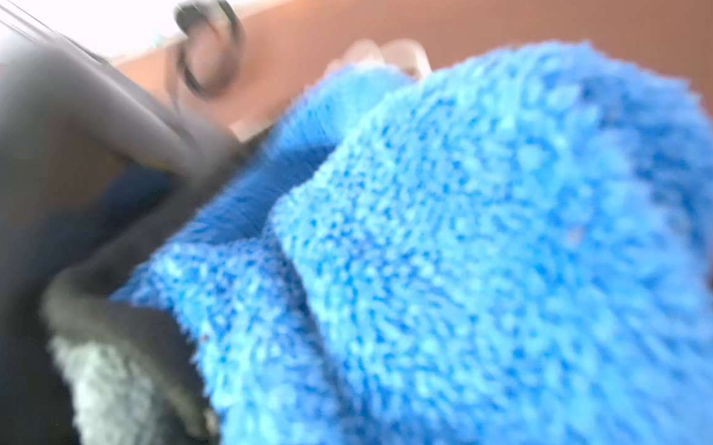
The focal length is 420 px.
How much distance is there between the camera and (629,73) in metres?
0.057

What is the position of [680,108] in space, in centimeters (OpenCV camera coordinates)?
(3.9, -1.3, 5.9)

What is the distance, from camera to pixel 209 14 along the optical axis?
515 mm

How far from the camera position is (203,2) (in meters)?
0.526

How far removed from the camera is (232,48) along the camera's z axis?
0.476m

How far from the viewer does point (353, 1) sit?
1.307 ft

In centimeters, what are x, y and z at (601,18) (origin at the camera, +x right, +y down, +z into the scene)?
(14.2, -11.5, 27.7)

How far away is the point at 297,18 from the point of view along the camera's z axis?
43.3cm

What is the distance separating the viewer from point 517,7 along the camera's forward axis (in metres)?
0.308

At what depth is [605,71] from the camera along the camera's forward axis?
0.056 meters

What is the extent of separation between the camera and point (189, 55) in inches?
20.19
